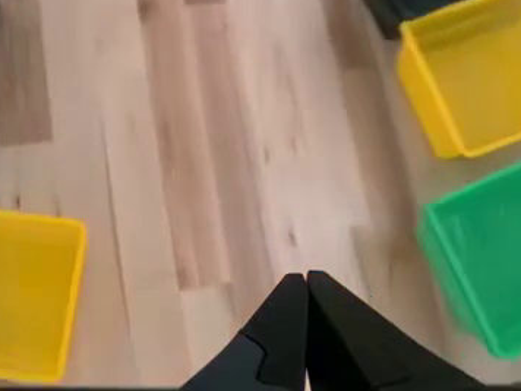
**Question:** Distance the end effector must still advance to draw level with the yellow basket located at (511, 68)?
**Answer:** 35.1 cm.

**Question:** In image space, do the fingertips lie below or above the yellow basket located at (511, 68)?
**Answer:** Below.

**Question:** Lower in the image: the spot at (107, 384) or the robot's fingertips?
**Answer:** The spot at (107, 384).

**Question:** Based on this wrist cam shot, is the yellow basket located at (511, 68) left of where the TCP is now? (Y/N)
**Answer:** N.

